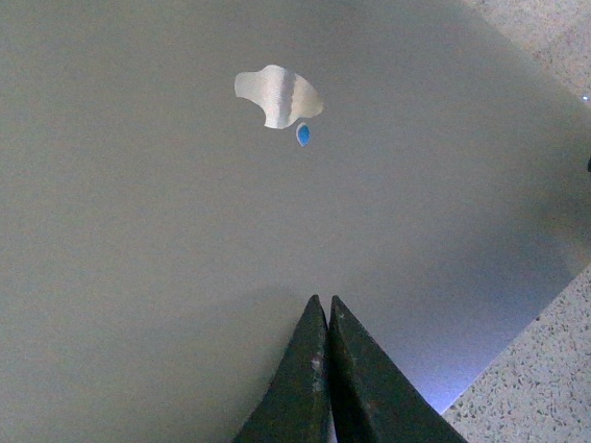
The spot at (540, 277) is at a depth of 140 mm.
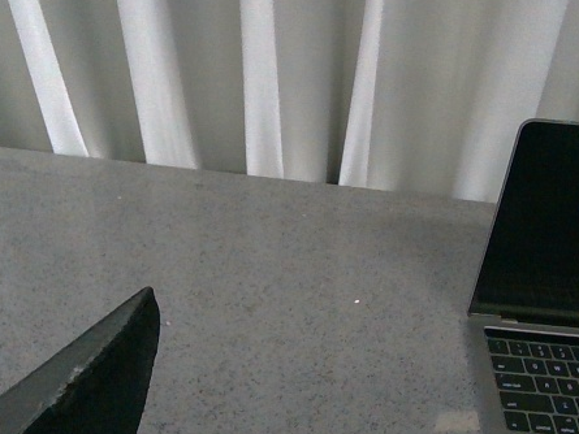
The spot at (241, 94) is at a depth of 663 mm.
